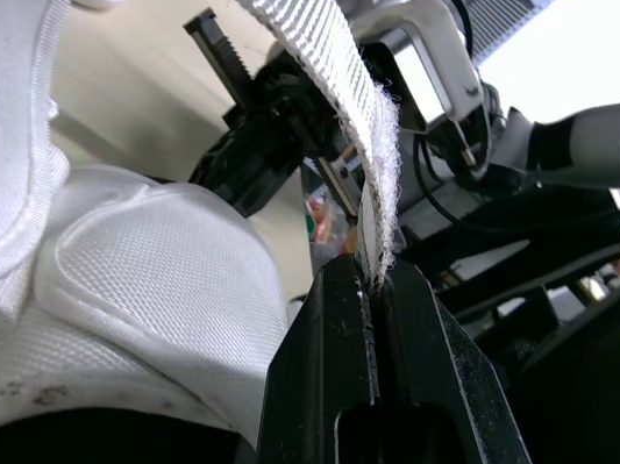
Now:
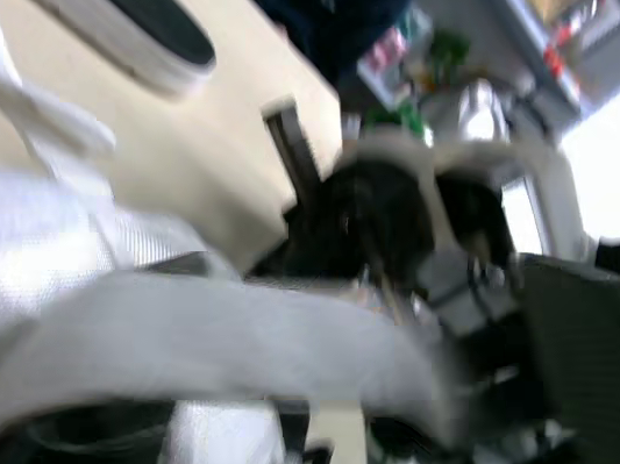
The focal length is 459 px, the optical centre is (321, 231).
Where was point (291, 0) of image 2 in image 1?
out of view
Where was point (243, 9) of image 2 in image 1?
out of view
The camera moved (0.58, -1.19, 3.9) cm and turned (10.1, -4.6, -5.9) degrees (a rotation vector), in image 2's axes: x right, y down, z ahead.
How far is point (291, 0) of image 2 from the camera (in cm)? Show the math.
Same point in image 1: out of view, so can't triangulate
Depth by eye ≈ 84.8 cm
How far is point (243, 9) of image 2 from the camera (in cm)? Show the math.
Same point in image 1: out of view, so can't triangulate
Depth by eye ≈ 55.1 cm
